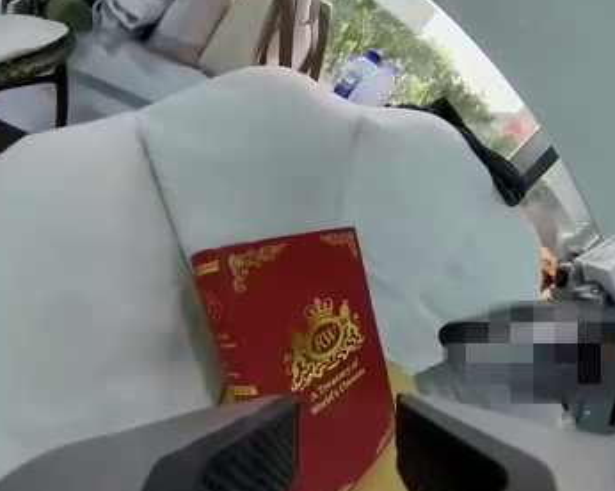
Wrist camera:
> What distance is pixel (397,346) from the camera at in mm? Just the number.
410
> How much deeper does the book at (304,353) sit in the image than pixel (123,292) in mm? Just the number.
43
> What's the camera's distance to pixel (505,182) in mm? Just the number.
381
